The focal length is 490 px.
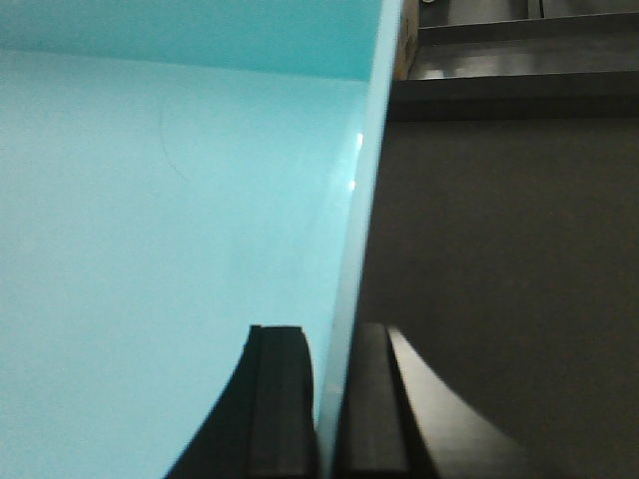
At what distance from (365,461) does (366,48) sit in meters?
0.184

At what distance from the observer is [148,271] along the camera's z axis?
0.212m

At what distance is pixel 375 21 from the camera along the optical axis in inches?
8.27

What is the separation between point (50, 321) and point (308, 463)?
18.0 cm

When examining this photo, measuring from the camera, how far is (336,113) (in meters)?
0.227

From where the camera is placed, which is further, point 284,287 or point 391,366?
point 284,287

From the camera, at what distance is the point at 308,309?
7.82 inches

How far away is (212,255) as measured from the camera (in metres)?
0.212

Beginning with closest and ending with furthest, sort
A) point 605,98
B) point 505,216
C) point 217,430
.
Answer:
point 217,430, point 505,216, point 605,98

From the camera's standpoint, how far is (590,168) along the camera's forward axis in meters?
0.722

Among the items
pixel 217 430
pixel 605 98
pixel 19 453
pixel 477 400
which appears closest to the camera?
pixel 217 430

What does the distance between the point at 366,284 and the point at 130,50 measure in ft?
1.476

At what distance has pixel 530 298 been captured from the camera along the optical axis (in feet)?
1.885

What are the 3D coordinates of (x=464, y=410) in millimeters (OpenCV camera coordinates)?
(25, 31, 83)

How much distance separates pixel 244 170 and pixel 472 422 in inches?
6.38

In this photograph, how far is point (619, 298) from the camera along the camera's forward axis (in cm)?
54.9

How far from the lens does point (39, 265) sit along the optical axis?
22.1cm

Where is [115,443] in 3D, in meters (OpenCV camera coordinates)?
(-0.077, 0.084, 0.190)

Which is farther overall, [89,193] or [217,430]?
[89,193]

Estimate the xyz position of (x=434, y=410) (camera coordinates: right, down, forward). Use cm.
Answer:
(2.0, 3.1, 8.3)

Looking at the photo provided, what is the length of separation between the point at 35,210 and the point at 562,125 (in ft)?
2.568

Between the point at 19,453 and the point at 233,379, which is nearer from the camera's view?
the point at 233,379

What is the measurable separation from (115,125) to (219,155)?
0.175ft
